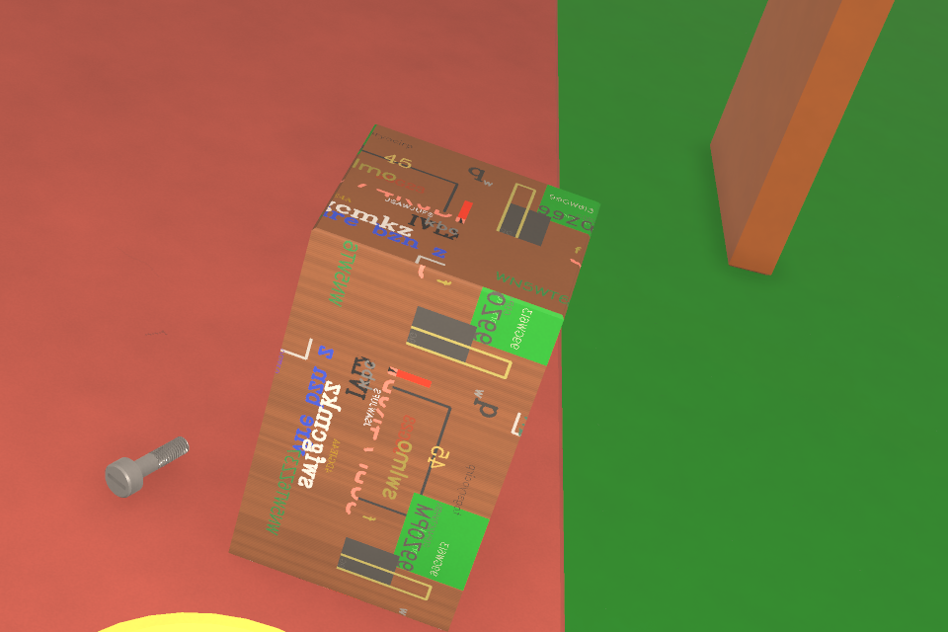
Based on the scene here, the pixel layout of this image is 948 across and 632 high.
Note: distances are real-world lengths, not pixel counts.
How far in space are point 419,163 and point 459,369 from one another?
0.215ft

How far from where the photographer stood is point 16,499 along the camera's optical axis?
1.715 feet

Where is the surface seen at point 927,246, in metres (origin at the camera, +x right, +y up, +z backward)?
(0.683, 0.105, -2.622)

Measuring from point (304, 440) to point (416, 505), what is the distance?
3.7 centimetres

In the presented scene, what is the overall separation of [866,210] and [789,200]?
1.163 feet

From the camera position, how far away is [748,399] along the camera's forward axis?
7.124ft

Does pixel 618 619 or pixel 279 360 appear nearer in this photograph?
pixel 279 360

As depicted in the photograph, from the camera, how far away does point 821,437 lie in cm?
214.7

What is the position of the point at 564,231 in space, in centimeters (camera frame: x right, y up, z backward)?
(2.6, 2.4, -49.2)

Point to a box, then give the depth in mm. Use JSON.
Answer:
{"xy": [409, 373], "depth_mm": 478}

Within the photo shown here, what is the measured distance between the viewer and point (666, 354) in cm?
220.3

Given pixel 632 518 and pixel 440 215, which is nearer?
pixel 440 215

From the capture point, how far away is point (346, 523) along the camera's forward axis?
511 mm

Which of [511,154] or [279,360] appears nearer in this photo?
[279,360]

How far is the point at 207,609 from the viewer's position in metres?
0.51

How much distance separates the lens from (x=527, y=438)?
0.61 m

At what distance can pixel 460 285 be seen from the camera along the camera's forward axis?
18.07 inches

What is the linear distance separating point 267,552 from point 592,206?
142 millimetres
